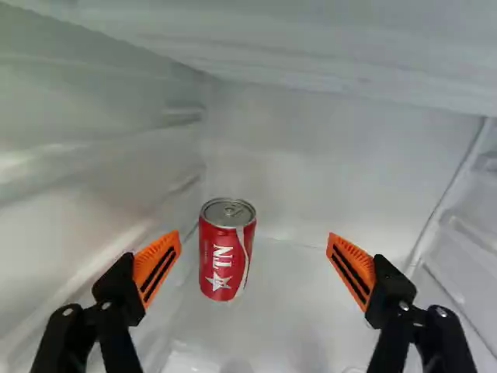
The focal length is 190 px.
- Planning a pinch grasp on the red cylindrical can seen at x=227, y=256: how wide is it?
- 5.3 cm.
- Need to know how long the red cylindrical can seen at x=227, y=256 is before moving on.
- 11.0 cm.
